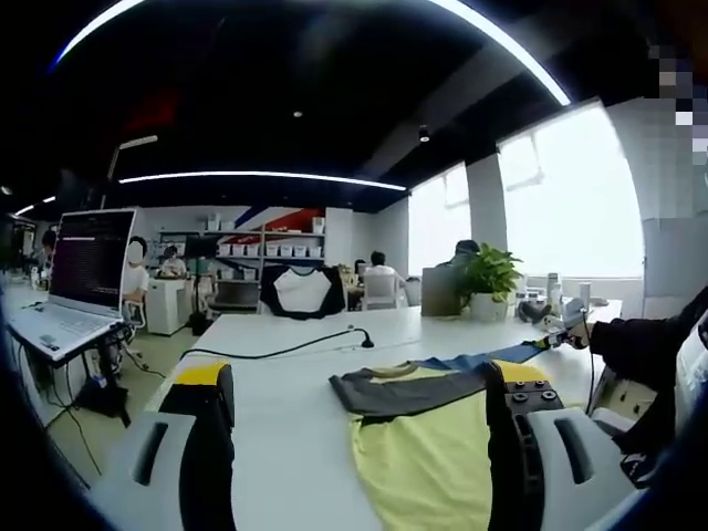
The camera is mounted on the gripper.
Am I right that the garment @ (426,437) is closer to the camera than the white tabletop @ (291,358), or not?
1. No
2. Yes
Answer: 2
